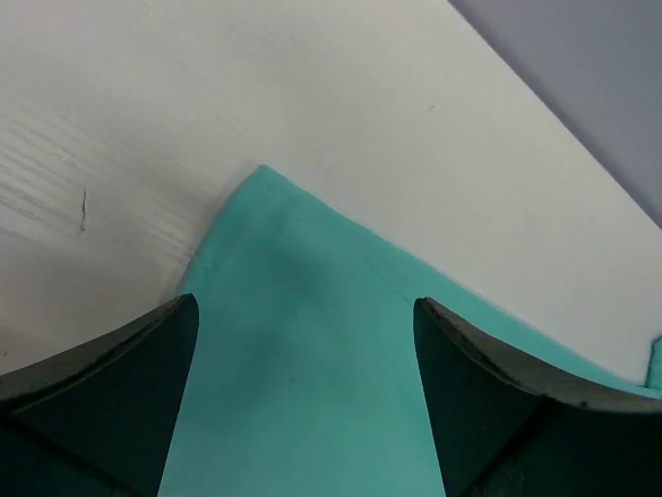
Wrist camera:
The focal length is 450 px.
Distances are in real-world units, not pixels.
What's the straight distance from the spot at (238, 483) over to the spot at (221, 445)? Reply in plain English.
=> In the real scene, the spot at (238, 483) and the spot at (221, 445) are separated by 23 mm, point to point.
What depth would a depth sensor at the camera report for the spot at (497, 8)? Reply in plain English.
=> The spot at (497, 8) appears at a camera distance of 233 mm.
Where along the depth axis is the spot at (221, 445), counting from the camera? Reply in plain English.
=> The spot at (221, 445) lies at roughly 207 mm from the camera.
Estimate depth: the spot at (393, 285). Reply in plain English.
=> Looking through the camera, the spot at (393, 285) is about 242 mm away.
